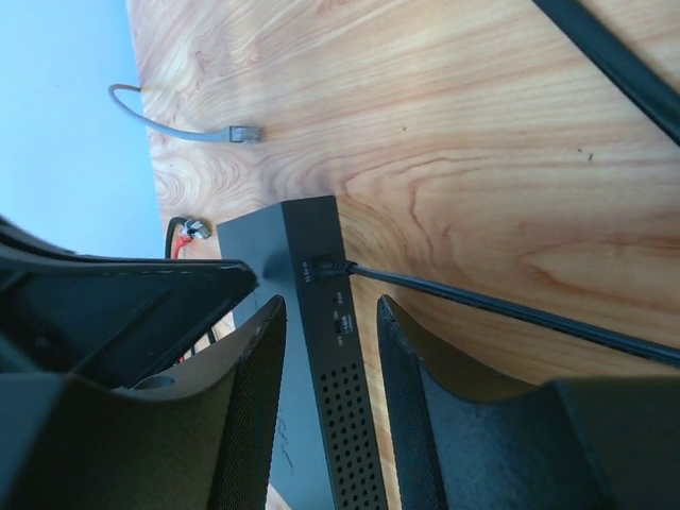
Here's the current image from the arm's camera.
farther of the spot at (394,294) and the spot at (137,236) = the spot at (137,236)
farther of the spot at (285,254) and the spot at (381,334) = the spot at (285,254)
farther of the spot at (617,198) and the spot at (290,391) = the spot at (290,391)
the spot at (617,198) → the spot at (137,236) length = 617 millimeters
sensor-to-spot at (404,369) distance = 94 millimeters
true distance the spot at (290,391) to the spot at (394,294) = 71 millimeters
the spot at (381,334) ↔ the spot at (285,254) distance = 52 millimeters
